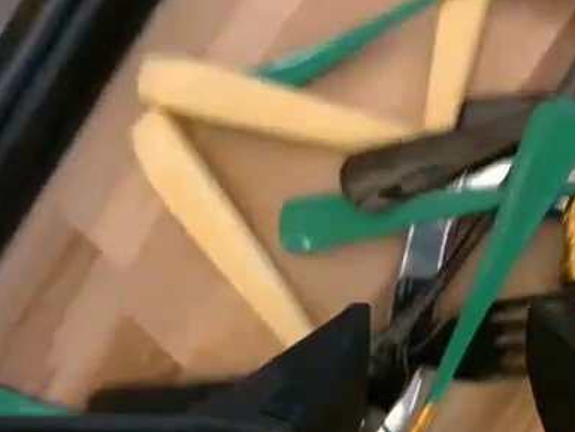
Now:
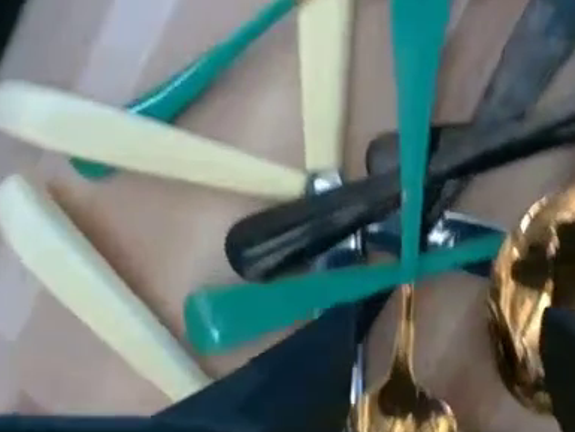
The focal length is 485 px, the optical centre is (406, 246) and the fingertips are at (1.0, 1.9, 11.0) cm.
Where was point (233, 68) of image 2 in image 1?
[365, 48]
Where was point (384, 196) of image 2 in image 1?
[488, 144]
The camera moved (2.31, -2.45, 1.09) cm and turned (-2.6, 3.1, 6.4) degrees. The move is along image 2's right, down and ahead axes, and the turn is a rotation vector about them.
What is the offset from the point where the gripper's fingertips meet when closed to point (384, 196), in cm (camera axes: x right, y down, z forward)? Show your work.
In image 1: (488, 144)
Lens distortion: small
Without the rotation = (488, 144) rotated by (2.6, -3.1, -6.4) degrees = (449, 115)
Parallax in y = 115 - 196 = -81 px
Pixels from centre = 115 - 246 = -131 px
Depth = (focal length × move down - pixels from centre × move ahead) / parallax = (485 × (-2.45) - (-131) × 1.09) / (-81) = (-1188.25 - (-142.79)) / (-81) = -1045.46 / (-81) = 12.9 cm
Right of the camera = (x - centre x) × depth / focal length = (384 - 406) × 12.9 / 485 = -0.6 cm
Down from the camera = (y - centre y) × depth / focal length = (196 - 246) × 12.9 / 485 = -1.3 cm
Offset = (right, down, depth) - fingertips = (-0.6, -1.3, 12.9) - (1.0, 1.9, 11.0) = (-1.6, -3.2, 1.9) cm
Between the fingers? no
